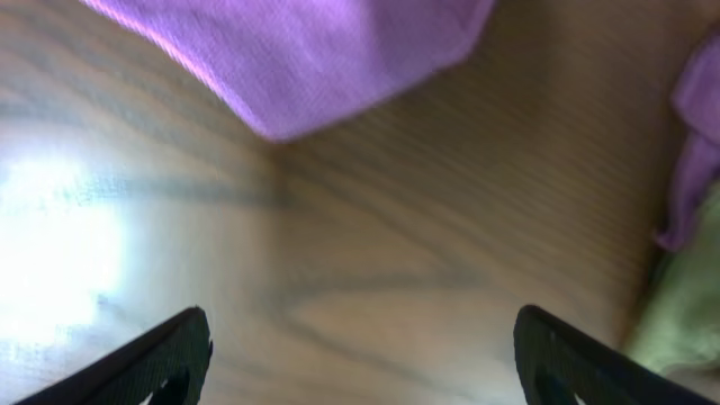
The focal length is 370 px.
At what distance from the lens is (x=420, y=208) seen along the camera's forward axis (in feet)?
0.574

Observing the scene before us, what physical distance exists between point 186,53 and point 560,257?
8.34 inches

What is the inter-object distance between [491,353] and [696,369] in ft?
0.612

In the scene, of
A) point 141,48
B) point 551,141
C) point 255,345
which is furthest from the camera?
point 551,141

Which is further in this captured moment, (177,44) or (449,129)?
(449,129)

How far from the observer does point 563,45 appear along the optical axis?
17.8 cm

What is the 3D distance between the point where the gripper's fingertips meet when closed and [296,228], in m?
0.074

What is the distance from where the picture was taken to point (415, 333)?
18.9cm

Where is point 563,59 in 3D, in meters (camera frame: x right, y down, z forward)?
(0.103, -0.071, 0.180)

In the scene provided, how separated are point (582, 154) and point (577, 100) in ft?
0.095

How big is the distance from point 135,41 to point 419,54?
10.9 centimetres

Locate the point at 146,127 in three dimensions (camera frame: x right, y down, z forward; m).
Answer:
(-0.079, -0.027, 0.136)

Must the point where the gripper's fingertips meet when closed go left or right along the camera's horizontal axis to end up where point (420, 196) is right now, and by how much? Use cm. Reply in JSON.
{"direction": "right", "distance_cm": 3.0}

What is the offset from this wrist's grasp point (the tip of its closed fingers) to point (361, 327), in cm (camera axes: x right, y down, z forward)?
(0.3, 2.8, 8.4)

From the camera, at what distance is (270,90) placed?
14.1 centimetres

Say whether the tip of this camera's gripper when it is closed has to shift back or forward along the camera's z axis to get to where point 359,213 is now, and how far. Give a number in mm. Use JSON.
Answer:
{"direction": "forward", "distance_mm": 72}

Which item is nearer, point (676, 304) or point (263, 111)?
point (263, 111)

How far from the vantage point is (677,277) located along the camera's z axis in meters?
0.207

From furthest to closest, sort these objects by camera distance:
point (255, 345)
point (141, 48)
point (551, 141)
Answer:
point (551, 141), point (255, 345), point (141, 48)

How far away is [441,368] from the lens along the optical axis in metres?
0.199

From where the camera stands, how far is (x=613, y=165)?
20.4 centimetres

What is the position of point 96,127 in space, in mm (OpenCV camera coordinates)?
(-95, -27, 131)

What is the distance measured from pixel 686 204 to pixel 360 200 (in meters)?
0.202

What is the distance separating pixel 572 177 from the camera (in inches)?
7.76

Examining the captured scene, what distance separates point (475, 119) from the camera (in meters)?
0.173

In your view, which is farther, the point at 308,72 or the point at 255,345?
the point at 255,345

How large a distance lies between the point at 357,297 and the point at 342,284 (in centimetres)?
1.1
